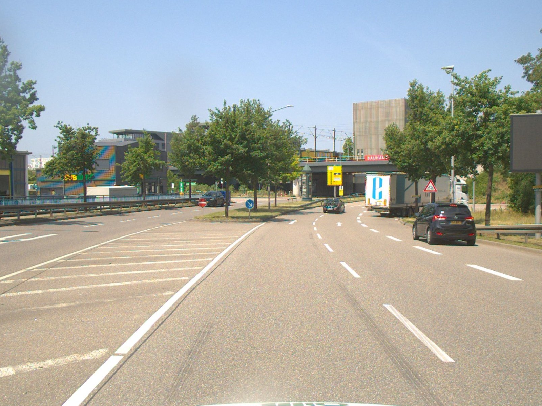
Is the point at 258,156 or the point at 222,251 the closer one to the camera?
the point at 222,251

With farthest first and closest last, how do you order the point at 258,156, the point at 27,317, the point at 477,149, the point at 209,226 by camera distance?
1. the point at 258,156
2. the point at 209,226
3. the point at 477,149
4. the point at 27,317

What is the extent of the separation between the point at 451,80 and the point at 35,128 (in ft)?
64.9

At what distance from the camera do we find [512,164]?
69.3 feet

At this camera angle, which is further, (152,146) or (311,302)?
(152,146)

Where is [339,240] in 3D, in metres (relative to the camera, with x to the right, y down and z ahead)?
(2.80, 1.44, 22.26)

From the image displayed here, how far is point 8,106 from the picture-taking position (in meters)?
27.0

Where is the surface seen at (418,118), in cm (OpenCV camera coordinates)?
(974, -532, 3597)

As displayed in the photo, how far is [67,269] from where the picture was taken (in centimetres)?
1163

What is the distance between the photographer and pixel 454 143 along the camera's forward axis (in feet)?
89.6

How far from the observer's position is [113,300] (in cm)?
819

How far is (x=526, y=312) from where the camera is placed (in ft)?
25.8

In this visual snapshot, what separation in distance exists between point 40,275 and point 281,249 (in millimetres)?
8492

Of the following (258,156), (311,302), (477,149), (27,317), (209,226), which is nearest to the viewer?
(27,317)

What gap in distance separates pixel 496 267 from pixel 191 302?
28.3 feet

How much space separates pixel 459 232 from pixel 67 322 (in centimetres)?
1638

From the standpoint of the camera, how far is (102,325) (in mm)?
6582

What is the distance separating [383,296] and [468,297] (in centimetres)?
146

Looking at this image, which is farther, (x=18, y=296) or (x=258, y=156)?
(x=258, y=156)

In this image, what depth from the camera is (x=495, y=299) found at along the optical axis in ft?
29.0

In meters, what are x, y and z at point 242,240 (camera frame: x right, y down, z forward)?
(-1.08, 1.35, 20.88)

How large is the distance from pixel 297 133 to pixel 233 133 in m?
16.3

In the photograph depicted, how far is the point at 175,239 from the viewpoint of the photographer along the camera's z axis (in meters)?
20.6
